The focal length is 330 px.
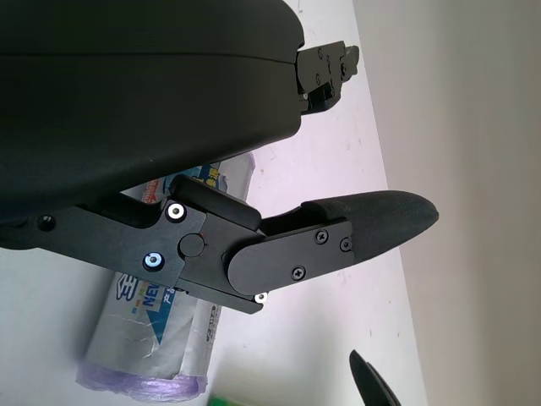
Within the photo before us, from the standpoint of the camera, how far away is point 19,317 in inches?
3.91

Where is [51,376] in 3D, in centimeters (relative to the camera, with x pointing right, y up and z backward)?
(-6.9, -5.6, -10.4)

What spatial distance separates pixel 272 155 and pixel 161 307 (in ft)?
0.40

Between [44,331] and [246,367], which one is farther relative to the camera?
[246,367]

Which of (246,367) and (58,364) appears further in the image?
(246,367)

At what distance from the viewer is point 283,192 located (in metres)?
0.21

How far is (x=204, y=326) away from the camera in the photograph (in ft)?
0.36

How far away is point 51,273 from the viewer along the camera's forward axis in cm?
10.7

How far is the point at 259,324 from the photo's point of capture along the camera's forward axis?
177 millimetres

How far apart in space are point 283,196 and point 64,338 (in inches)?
5.26

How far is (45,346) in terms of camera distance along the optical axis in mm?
104

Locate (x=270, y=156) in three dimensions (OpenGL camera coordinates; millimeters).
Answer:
(0, 26, -200)

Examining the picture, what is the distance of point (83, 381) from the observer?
0.10 metres

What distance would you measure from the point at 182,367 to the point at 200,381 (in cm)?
1.0

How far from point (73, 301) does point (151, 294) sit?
3.0 cm

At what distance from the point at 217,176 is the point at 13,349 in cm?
8.1

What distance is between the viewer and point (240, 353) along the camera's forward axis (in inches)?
6.49

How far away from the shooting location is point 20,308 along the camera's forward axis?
3.92 inches

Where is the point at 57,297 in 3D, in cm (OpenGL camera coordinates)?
(-6.9, -3.2, -10.7)
